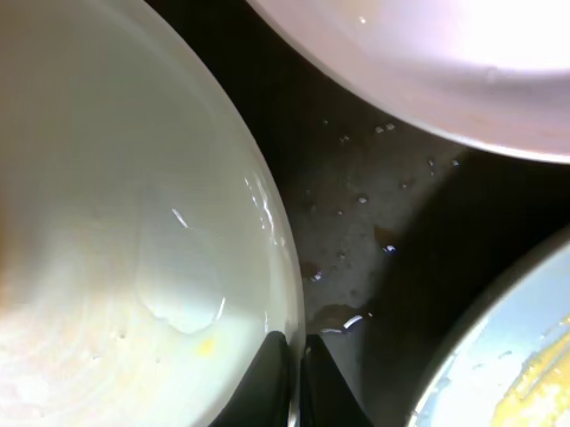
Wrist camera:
Input: How far does the camera sit from the back plate @ (488, 71)?
A) 8.8 cm
B) 1.4 cm
C) 2.6 cm
D) 4.8 cm
Output: A
Input: Could you work out the distance between the wet tray floor @ (394, 214) and the back plate @ (488, 71)?
A) 2.3 cm
B) 4.0 cm
C) 1.3 cm
D) 0.7 cm
Output: B
Input: Does the point at (235, 284) lie beyond 4.5 cm of the camera?
A) No
B) Yes
Output: B
Input: Find the distance between the wet tray floor @ (394, 214) and the camera.
A) 10.2 cm
B) 15.0 cm
Output: A
Input: What depth would a depth sensor at the camera report for the point at (301, 325)?
A) 5.0 cm
B) 10.8 cm
C) 2.3 cm
D) 1.0 cm
Output: B
Input: Compute the depth of the point at (111, 352) in camera coordinates.
A) 6.1 cm
B) 11.9 cm
C) 3.1 cm
D) 23.2 cm
Output: B
